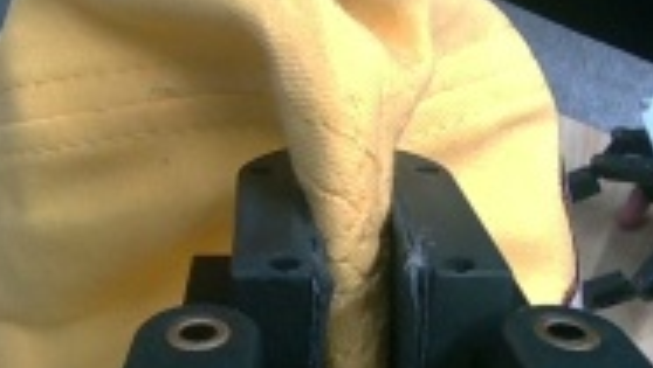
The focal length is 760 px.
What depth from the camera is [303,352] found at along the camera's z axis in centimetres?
8.0

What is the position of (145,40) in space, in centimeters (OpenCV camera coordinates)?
(-3.0, -2.4, 12.3)

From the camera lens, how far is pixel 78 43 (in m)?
0.129

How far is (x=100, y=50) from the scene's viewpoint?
0.128 meters

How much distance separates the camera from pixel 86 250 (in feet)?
0.466

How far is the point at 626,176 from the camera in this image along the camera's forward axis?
0.511 m

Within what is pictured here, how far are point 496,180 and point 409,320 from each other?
7.6cm

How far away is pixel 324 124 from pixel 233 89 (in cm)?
3.6

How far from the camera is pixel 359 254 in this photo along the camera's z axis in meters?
0.091

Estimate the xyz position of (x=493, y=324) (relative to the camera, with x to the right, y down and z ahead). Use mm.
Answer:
(17, 15, 81)

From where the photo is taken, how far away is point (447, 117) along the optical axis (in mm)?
149

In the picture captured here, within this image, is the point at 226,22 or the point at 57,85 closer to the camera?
the point at 226,22

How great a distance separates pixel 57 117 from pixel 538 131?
0.096 m

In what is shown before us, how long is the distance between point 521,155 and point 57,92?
0.091 m

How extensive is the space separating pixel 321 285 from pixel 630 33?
1.503m

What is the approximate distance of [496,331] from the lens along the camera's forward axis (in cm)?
7.7

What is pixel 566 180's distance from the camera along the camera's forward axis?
1.742 ft

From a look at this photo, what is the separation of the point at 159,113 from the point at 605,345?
0.083m

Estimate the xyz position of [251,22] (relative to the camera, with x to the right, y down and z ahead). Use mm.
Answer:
(-10, -21, 98)
